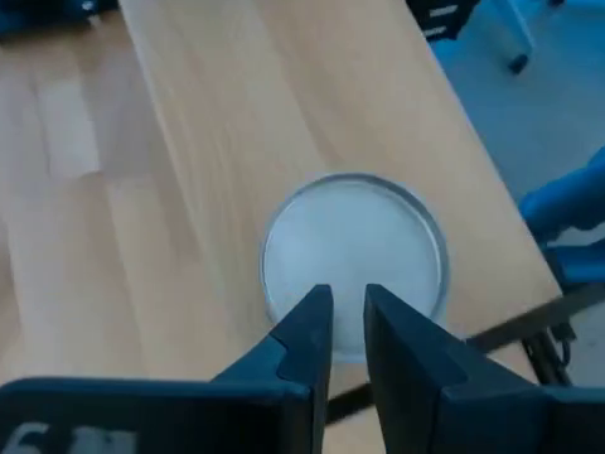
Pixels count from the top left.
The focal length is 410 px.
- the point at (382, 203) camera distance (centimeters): 15.4
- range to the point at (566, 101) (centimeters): 143.1
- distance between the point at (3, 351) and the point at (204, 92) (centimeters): 28.6
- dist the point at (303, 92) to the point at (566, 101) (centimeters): 153.3
